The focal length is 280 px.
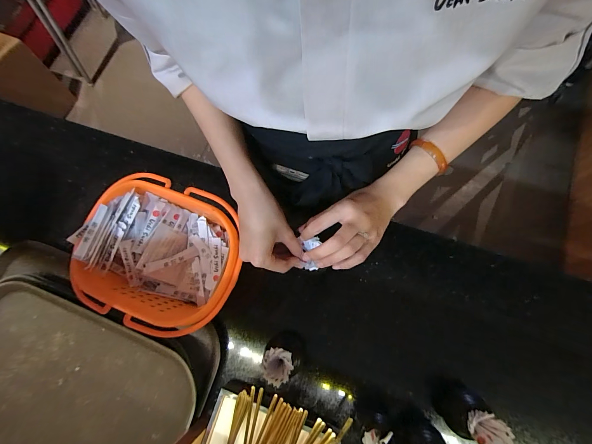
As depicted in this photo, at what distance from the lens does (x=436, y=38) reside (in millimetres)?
188

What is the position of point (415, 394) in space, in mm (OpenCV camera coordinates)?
(172, 248, 395)

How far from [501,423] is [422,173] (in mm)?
300

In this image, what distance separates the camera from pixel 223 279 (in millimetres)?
359

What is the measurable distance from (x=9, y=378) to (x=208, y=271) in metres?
0.31

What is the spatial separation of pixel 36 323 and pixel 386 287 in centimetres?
53.5

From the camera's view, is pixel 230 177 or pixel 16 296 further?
pixel 16 296

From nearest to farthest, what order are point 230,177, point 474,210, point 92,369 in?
point 230,177
point 92,369
point 474,210

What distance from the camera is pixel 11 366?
0.40 meters

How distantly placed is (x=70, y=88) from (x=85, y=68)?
5.62 inches

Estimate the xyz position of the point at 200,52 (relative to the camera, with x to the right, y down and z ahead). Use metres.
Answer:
(-0.071, -0.127, 0.207)

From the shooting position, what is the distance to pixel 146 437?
1.199ft

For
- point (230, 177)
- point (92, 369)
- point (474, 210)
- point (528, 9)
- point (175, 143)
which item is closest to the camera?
point (528, 9)

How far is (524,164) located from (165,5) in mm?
1590

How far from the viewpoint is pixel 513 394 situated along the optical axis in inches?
15.12

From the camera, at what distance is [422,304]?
0.43m

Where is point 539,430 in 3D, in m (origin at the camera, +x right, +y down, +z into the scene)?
(0.324, 0.278, 0.366)

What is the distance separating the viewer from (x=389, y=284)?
1.430 ft

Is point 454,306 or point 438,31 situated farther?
point 454,306

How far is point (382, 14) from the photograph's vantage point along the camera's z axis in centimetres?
18.2

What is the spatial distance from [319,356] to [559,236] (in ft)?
4.30

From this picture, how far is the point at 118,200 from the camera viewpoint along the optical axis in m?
0.39

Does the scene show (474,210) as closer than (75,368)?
No
